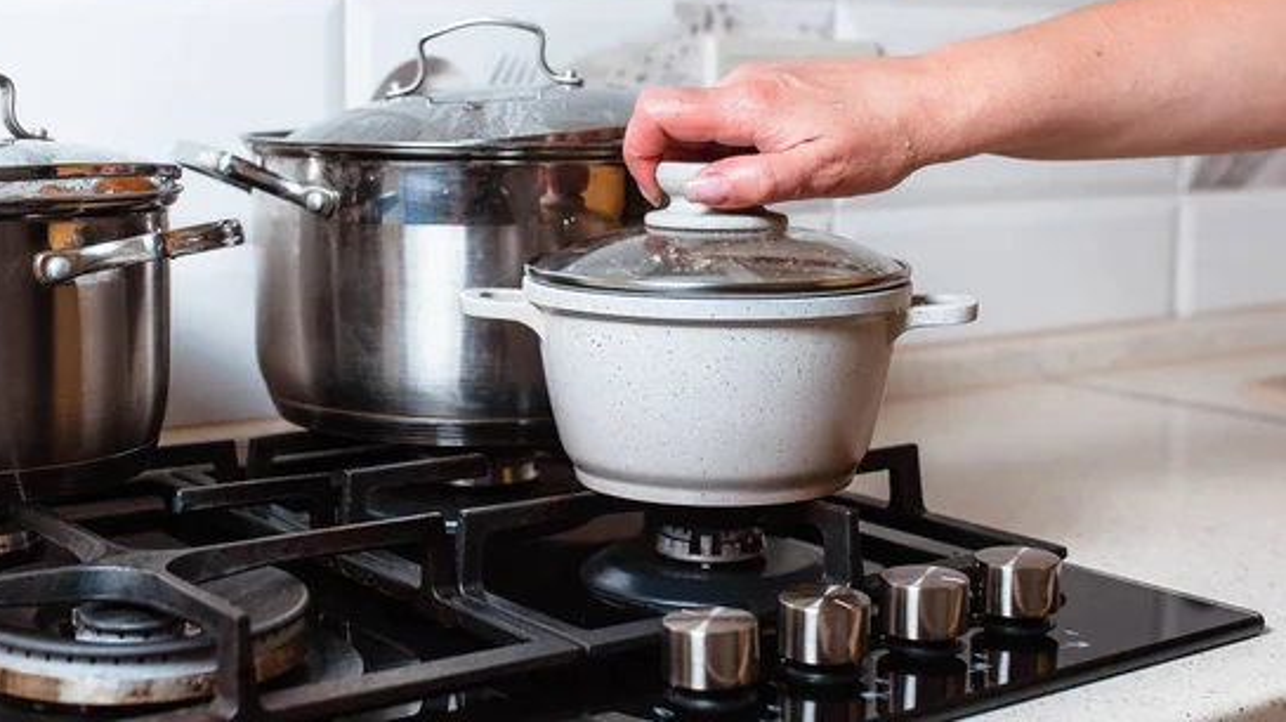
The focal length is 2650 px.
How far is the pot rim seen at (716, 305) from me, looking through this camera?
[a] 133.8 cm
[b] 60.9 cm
a

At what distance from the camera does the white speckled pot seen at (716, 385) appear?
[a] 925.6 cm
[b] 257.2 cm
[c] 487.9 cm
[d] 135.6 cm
d

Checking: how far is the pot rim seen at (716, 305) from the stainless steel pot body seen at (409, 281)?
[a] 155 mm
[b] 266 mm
b

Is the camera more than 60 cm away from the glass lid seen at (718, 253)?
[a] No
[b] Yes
b

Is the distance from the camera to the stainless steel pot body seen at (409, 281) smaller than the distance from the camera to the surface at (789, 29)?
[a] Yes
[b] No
a

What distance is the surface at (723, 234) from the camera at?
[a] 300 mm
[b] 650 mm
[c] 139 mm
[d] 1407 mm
d

